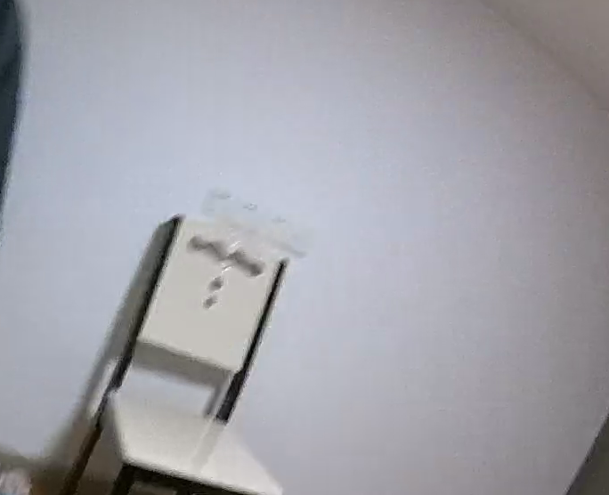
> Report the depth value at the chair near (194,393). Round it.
about 1.9 metres
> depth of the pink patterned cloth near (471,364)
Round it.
not in view
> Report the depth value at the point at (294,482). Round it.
about 2.1 metres
